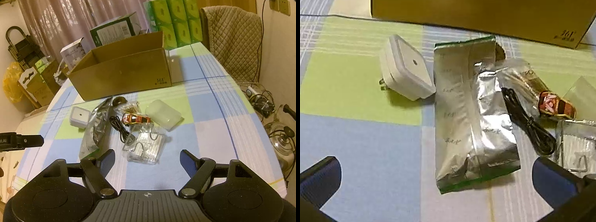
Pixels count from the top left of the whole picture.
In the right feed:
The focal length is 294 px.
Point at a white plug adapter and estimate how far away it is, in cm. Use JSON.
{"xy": [406, 69], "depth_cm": 29.8}
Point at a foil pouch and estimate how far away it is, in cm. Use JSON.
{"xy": [472, 114], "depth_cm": 29.2}
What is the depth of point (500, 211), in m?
0.274
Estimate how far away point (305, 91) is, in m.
0.325
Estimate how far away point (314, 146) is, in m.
0.284
